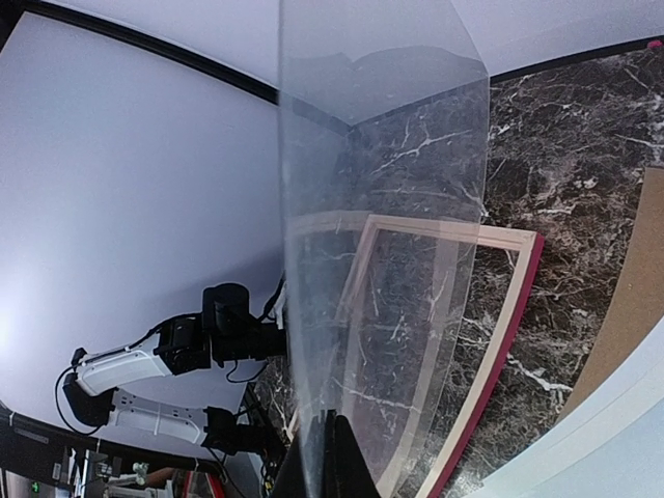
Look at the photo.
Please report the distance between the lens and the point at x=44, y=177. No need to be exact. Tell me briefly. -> 64 centimeters or so.
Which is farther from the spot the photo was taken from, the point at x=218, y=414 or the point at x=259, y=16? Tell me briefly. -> The point at x=218, y=414, by depth.
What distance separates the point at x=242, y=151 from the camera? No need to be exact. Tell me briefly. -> Close to 83 centimeters.
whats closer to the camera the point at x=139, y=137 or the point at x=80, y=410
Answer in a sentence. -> That would be the point at x=80, y=410.
